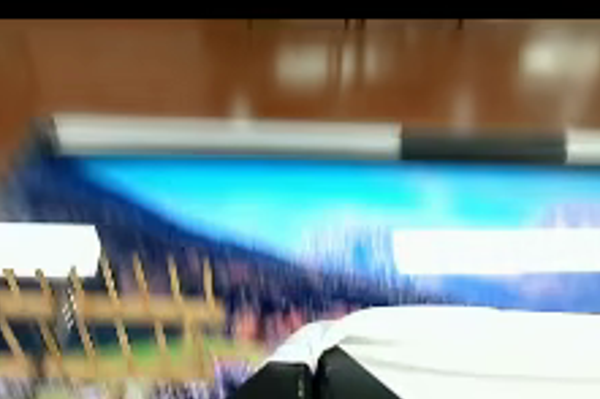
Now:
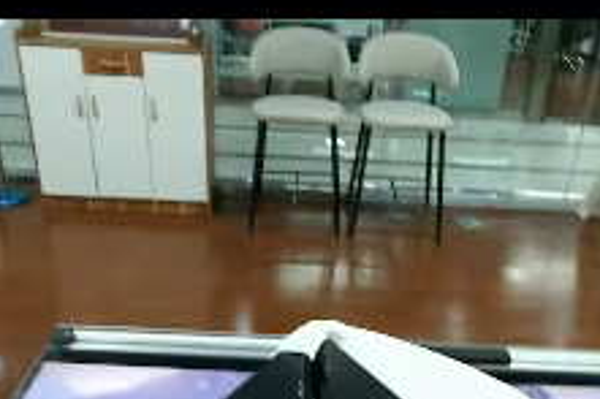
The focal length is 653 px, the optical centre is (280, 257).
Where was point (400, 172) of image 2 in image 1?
out of view
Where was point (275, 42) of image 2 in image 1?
out of view
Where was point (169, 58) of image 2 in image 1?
out of view
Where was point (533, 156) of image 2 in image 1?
out of view
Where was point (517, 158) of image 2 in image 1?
out of view
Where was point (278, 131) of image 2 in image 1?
out of view
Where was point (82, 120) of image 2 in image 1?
out of view
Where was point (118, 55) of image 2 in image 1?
out of view
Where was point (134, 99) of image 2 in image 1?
out of view
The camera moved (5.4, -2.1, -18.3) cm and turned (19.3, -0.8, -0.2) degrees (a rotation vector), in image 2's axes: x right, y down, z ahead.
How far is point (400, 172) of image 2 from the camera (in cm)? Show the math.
Same point in image 1: out of view, so can't triangulate
Depth ≈ 303.6 cm
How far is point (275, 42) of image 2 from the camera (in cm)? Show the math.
Same point in image 1: out of view, so can't triangulate
Depth ≈ 266.1 cm
